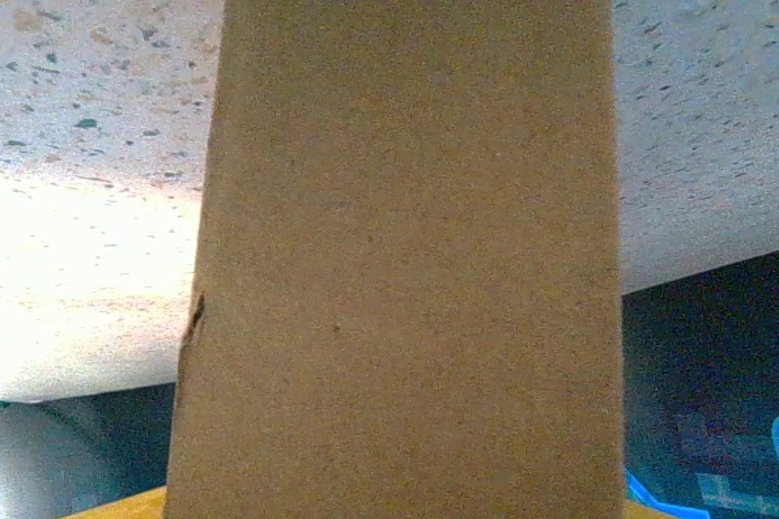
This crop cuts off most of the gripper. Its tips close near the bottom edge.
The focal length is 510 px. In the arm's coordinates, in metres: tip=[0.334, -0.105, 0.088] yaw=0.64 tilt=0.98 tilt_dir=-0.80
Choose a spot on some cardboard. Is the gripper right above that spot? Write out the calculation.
Cardboard: pixel (396, 434)
Spot straight below the gripper: (294, 104)
Error right in the picture ≈ 0.006 m
Error up in the picture ≈ 0.043 m, ignoring height (the point only appears below the landing spot because of the viewpoint)
Picture right, in the arm's axes = (cos(yaw), sin(yaw)) = (cos(0.64), sin(0.64)) = (0.802, 0.597)
Picture up, in the arm's axes = (-sin(yaw), cos(yaw)) = (-0.597, 0.802)
Move = error right × picture right + error up × picture up = 0.006 × (0.802, 0.597) + 0.043 × (-0.597, 0.802) = (-0.021, 0.038) m
Goal = tip + move = (0.334, -0.105) + (-0.021, 0.038) = (0.313, -0.067) m
Distance to move = √((-0.021)² + 0.038²) = 0.043 m
Lined up (within 0.02 m)? 0.043 ≥ 0.02, so no
